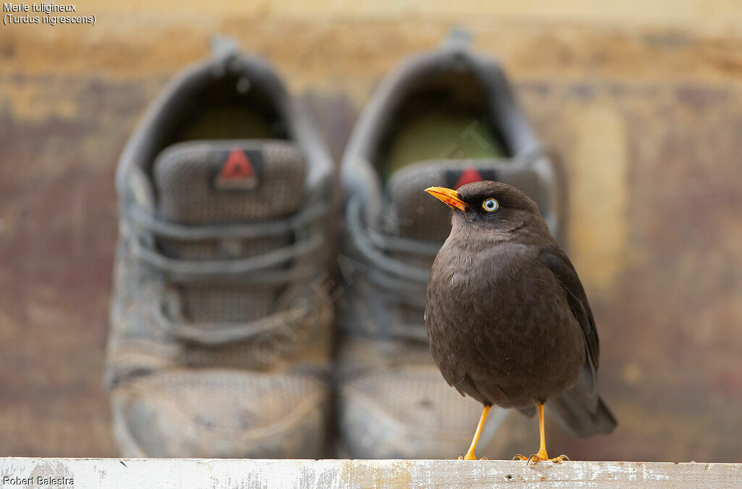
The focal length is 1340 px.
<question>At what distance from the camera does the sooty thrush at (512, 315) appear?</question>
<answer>Approx. 0.525 m.</answer>
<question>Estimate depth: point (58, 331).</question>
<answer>Approx. 0.839 m.</answer>
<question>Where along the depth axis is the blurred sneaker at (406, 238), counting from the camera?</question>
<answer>Approx. 0.752 m.</answer>
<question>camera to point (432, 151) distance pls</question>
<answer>Approx. 0.805 m.</answer>
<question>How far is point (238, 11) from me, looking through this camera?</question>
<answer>Approx. 0.897 m.</answer>
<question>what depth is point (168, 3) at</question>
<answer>Approx. 0.897 m.</answer>
